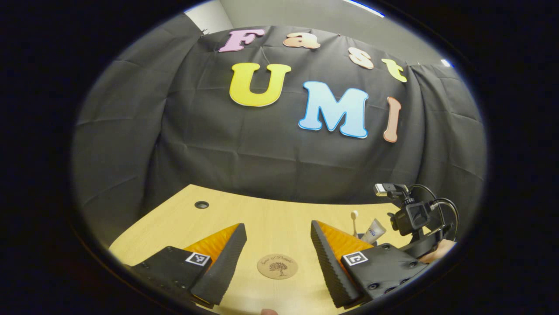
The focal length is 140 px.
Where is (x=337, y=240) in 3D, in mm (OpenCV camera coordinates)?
(50, 78, 94)

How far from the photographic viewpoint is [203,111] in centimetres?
73.9

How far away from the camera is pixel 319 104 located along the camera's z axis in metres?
0.740

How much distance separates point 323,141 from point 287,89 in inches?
16.56

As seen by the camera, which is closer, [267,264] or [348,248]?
[348,248]

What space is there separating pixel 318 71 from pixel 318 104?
0.282m

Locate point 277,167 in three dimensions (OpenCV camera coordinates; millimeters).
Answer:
(-15, 47, 802)

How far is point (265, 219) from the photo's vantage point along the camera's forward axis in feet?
1.520

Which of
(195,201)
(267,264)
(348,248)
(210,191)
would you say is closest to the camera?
(348,248)

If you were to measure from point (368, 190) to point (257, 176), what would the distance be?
29.06 inches

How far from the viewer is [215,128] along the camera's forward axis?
75.9cm

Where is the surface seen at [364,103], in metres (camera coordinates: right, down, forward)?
(0.544, -0.411, 0.703)

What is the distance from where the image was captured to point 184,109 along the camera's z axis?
724 mm

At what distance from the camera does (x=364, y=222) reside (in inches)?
18.82

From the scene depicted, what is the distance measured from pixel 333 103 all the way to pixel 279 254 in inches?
33.86

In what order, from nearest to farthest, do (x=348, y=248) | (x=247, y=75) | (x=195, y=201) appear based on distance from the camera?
(x=348, y=248) → (x=195, y=201) → (x=247, y=75)

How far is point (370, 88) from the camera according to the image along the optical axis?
679 mm

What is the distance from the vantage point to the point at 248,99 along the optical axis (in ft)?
2.468

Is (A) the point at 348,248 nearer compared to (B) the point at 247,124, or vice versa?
(A) the point at 348,248

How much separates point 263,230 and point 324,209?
1.108 ft

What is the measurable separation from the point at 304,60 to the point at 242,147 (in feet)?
2.584

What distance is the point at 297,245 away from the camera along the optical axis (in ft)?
1.102

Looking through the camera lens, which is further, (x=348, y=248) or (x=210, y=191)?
(x=210, y=191)
